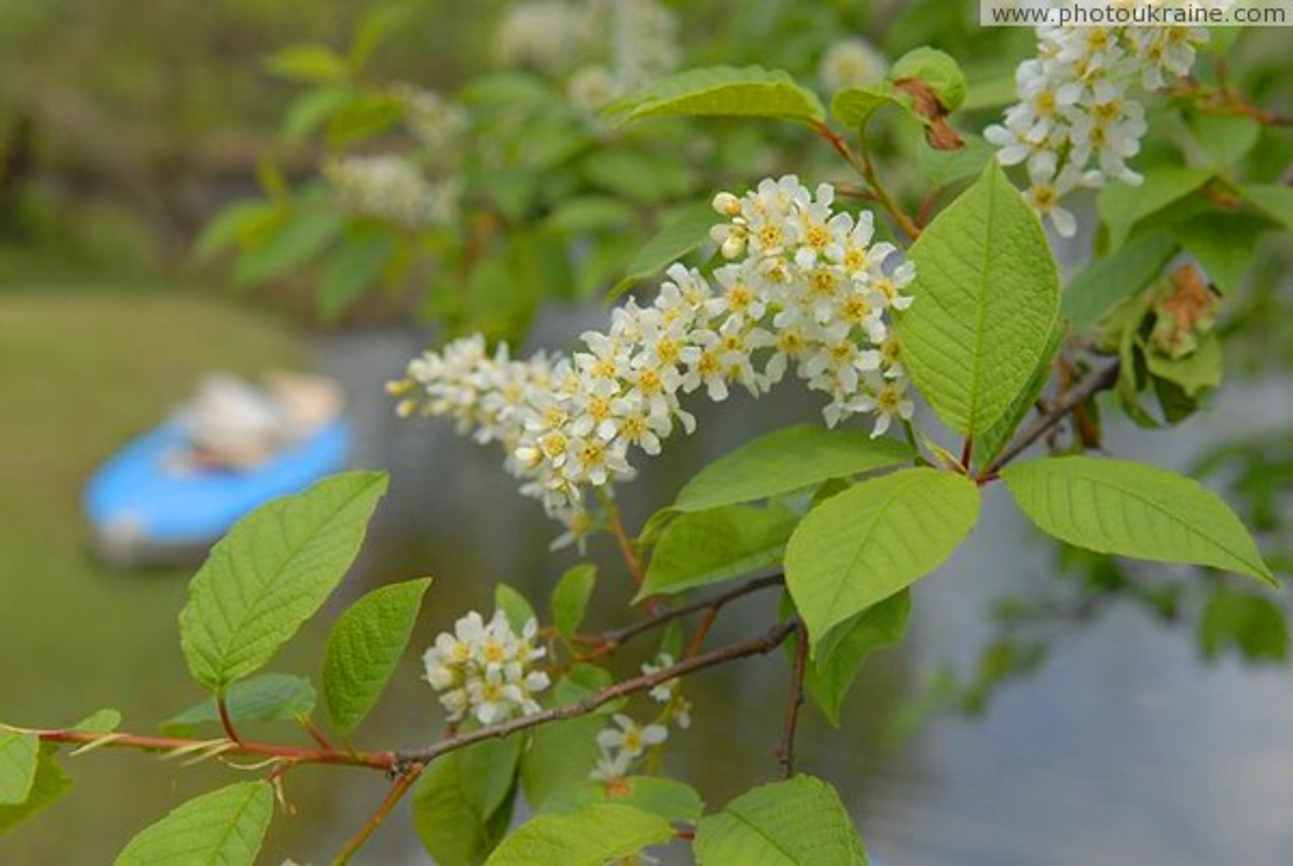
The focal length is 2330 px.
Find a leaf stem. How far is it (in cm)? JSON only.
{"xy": [794, 705], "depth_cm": 52.9}
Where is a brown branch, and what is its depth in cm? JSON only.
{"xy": [604, 694], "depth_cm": 52.2}
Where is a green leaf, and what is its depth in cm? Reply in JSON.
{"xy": [979, 304], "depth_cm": 48.8}
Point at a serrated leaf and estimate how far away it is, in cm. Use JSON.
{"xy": [1134, 513], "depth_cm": 47.6}
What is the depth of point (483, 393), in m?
0.622
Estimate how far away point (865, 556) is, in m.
0.457
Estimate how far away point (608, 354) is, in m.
0.504
